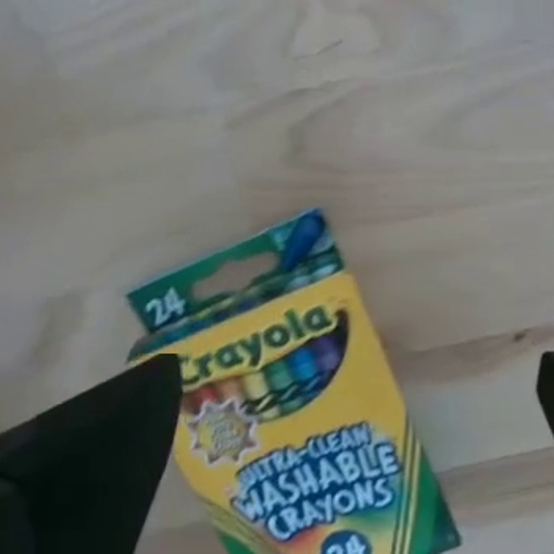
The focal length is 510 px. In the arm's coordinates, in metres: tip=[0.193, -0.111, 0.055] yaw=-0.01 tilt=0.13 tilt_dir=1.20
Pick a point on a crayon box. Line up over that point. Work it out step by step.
Crayon box: at (303, 463)
Spot straight below the gripper: (344, 319)
Gap right in the image ≈ -0.013 m
Gap up in the image ≈ -0.046 m
Image right, in the arm's axes = (cos(yaw), sin(yaw)) = (cos(-0.01), sin(-0.01)) = (1.000, -0.010)
Image up, in the arm's axes = (-sin(yaw), cos(yaw)) = (0.010, 1.000)
Move = gap right * image right + gap up * image up = -0.013 * (1.000, -0.010) + (-0.046) * (0.010, 1.000) = (-0.013, -0.046) m
Goal = tip + move = (0.193, -0.111) + (-0.013, -0.046) = (0.180, -0.157) m
Distance to move = sqrt((-0.013)^2 + (-0.046)^2) = 0.048 m
Lined up to begin with (within 0.02 m)? 0.048 >= 0.02, so no
